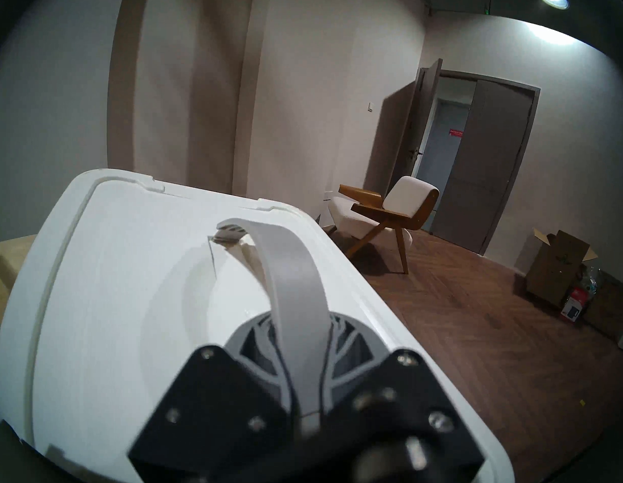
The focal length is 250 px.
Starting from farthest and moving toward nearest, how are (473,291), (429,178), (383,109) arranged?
(429,178) > (383,109) > (473,291)

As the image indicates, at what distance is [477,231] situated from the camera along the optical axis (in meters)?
2.935

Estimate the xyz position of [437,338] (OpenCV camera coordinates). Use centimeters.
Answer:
(76.8, 59.0, 143.3)

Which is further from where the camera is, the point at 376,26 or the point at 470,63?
the point at 470,63

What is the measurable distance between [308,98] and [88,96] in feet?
4.352

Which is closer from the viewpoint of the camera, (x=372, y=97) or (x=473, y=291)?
(x=473, y=291)

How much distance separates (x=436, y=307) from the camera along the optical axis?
174.0cm

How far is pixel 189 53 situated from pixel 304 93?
77.7cm

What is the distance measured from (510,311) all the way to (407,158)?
2.046 meters

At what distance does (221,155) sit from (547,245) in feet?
10.197

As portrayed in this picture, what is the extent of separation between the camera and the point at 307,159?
1918 mm

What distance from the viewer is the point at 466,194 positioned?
292.8 cm

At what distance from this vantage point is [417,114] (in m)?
2.856

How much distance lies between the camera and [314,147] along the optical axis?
1923mm

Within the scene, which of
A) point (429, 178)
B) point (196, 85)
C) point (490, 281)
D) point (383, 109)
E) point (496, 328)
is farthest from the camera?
point (429, 178)

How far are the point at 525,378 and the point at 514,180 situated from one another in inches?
89.35

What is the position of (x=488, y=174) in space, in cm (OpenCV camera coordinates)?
(211.2, -79.7, 271.7)

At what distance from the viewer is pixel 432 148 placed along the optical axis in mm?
4624

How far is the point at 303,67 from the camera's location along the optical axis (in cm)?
153.0

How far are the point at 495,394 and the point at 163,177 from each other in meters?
2.193

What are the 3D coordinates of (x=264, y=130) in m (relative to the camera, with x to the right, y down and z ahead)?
(-0.294, -0.709, 1.521)

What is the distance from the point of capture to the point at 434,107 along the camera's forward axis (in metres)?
4.375

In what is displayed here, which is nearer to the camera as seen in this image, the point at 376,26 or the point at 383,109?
the point at 376,26
